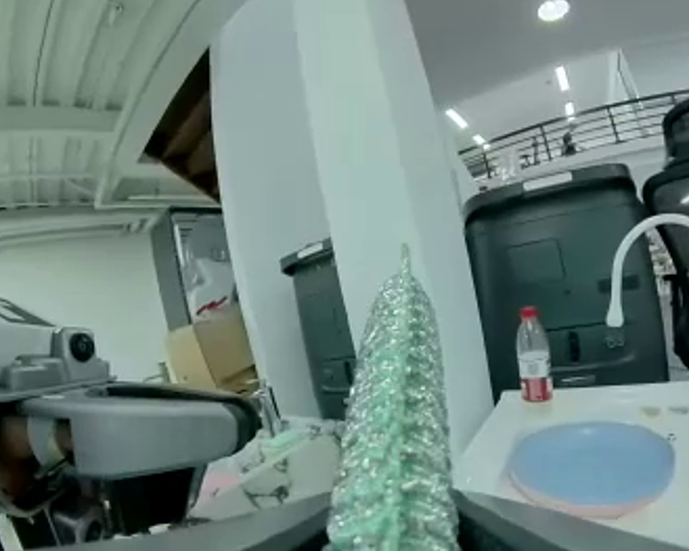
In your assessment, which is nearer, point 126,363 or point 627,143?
point 126,363

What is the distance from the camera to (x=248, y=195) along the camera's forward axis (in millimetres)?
1481

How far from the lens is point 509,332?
0.839 m

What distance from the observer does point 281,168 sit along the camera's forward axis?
1.537 m

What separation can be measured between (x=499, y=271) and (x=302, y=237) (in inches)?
36.61

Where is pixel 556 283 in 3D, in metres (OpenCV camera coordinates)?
(0.582, 0.005, 0.761)

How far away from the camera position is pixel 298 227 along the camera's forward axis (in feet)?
4.972

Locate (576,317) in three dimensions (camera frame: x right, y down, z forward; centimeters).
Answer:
(63.8, 9.6, 72.5)

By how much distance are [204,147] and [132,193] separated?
116.0 cm

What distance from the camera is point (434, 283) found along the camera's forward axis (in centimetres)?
58.4

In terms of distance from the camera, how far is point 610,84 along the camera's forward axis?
413.0 cm

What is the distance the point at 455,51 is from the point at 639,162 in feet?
11.310

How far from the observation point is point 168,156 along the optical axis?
2.705 meters

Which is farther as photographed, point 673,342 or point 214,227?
point 214,227

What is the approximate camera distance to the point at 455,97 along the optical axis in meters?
5.387

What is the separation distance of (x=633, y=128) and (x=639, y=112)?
0.391 metres

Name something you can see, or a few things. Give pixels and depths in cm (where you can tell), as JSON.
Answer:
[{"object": "green mesh scrubber", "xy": [396, 512]}, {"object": "plate", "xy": [589, 470], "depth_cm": 33.7}, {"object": "water bottle", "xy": [530, 357]}]

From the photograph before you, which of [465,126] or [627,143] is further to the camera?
[465,126]
